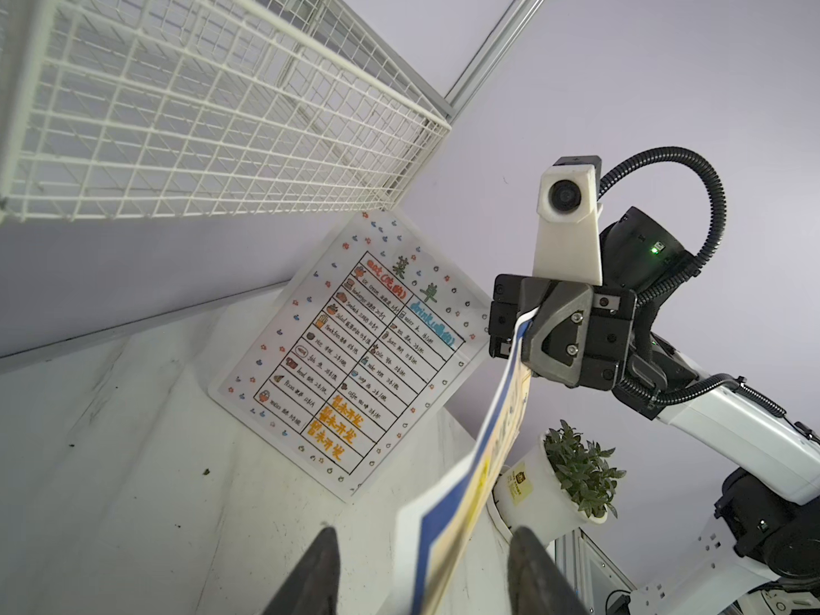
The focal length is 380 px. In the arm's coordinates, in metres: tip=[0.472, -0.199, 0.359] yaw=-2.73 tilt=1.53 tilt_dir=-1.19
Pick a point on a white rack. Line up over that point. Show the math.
White rack: at (7, 114)
Where the gripper would land: (433, 547)
Offset right in the image ≈ -0.132 m
Offset up in the image ≈ 0.040 m
Image right, in the arm's axes = (cos(yaw), sin(yaw)) = (cos(-2.73), sin(-2.73)) = (-0.916, -0.400)
Image up, in the arm's axes = (-sin(yaw), cos(yaw)) = (0.400, -0.916)
Move = offset right · image right + offset up · image up = -0.132 · (-0.916, -0.400) + 0.040 · (0.400, -0.916) = (0.137, 0.016) m
New position = tip + move = (0.472, -0.199) + (0.137, 0.016) = (0.609, -0.183) m
Distance to move = √(0.137² + 0.016²) = 0.138 m
Lined up already (within 0.02 m)? 0.138 ≥ 0.02, so no
